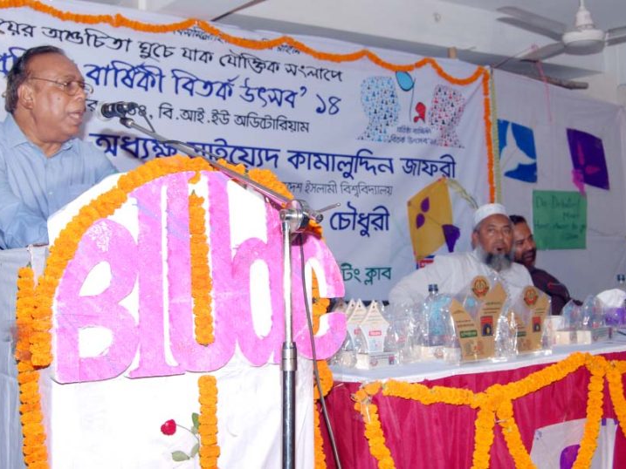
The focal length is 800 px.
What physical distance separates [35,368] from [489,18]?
540 cm

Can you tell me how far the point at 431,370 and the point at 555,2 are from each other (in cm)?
445

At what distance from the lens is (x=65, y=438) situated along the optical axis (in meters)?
2.00

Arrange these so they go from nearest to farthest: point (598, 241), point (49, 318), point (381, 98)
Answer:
point (49, 318) < point (381, 98) < point (598, 241)

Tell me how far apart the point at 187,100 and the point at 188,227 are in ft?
8.39

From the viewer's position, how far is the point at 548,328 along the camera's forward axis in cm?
332

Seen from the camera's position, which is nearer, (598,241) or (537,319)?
(537,319)

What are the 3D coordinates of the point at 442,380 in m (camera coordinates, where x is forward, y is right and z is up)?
(2.75, 0.44, -0.50)

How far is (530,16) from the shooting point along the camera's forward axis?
5176 millimetres

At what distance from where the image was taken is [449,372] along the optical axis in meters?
2.76

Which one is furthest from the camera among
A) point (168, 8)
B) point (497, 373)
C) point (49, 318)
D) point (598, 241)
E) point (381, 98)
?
point (598, 241)

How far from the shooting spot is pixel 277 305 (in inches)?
93.6

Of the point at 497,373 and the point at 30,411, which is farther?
the point at 497,373

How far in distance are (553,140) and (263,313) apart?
521cm

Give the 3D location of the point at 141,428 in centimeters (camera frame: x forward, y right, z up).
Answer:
(211, -45, -51)

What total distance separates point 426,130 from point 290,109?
1196 mm

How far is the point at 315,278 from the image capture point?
2.49m

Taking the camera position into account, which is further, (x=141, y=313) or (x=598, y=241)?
(x=598, y=241)

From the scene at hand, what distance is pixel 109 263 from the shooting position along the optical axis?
2.10 metres

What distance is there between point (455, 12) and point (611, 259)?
2.85 meters

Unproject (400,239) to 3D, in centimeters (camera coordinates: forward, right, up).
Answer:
(560, 61, -3)

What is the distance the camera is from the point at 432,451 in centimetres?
271

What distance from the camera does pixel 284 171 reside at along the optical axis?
501 centimetres
